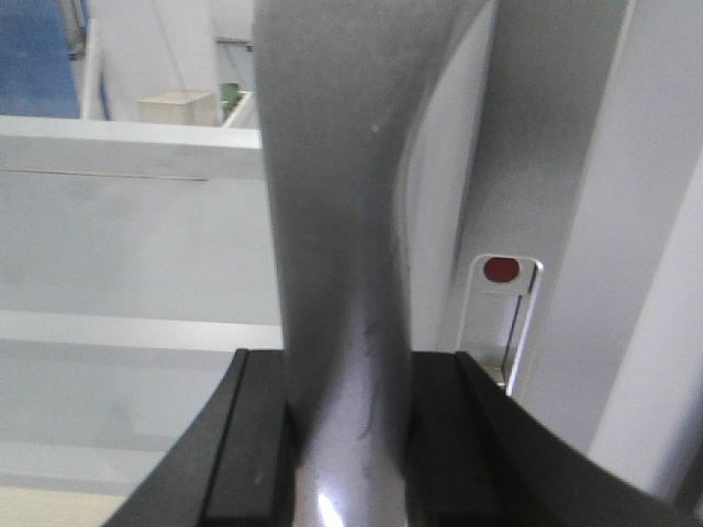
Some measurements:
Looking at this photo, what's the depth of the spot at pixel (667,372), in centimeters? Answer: 23 centimeters from the camera.
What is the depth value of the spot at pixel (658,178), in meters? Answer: 0.20 meters from the camera.
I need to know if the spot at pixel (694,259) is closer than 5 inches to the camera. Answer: no
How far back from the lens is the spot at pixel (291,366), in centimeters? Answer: 9 centimeters from the camera.
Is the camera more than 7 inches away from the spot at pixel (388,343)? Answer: no
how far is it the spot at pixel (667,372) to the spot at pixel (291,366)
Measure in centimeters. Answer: It's about 21 centimeters.
